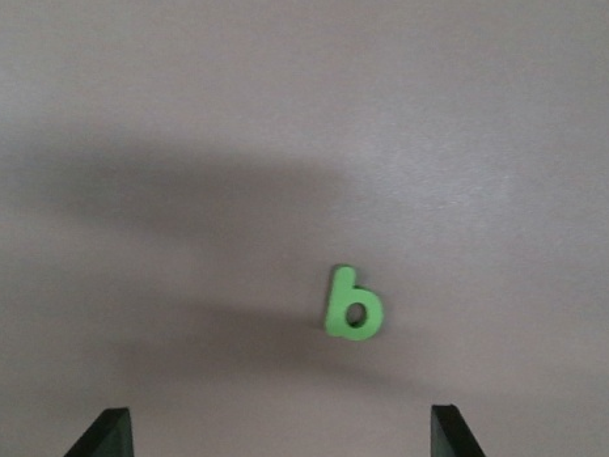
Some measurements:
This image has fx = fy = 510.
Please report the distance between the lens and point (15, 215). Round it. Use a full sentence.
Point (15, 215) lies at roughly 0.23 m from the camera.

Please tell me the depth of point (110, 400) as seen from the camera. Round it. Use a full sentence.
Point (110, 400) has a depth from the camera of 0.24 m.

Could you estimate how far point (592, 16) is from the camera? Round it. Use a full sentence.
The distance between the camera and point (592, 16) comes out to 0.22 m.

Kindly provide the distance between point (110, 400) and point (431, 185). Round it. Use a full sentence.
The distance from point (110, 400) to point (431, 185) is 0.18 m.

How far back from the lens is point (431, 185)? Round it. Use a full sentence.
The depth of point (431, 185) is 0.23 m.

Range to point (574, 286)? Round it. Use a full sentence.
By my estimate, point (574, 286) is 0.23 m from the camera.

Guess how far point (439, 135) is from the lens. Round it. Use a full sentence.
The camera sees point (439, 135) at a depth of 0.22 m.

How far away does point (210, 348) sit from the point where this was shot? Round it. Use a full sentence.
The distance between the lens and point (210, 348) is 0.24 m.

